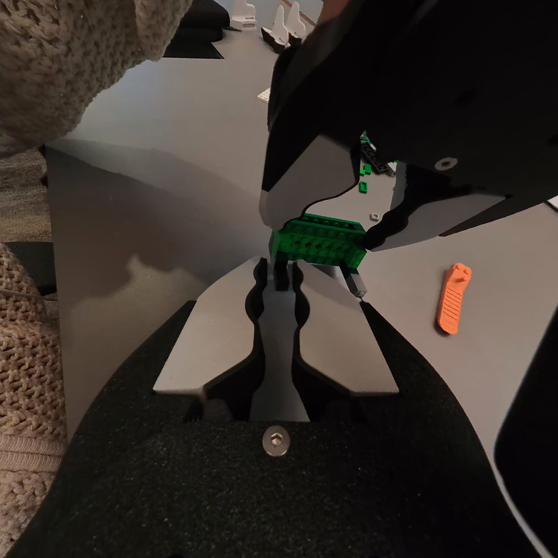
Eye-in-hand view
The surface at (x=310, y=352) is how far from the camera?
roughly 7.3 centimetres
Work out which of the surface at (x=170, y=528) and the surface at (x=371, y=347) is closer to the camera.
the surface at (x=170, y=528)
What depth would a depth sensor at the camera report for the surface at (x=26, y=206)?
roughly 99.7 centimetres
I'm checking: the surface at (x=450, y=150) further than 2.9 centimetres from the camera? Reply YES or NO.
YES
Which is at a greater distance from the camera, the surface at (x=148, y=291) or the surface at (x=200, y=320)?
the surface at (x=148, y=291)
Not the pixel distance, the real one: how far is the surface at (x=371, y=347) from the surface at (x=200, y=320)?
roughly 5.9 centimetres
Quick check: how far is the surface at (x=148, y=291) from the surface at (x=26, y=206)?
roughly 132.6 centimetres
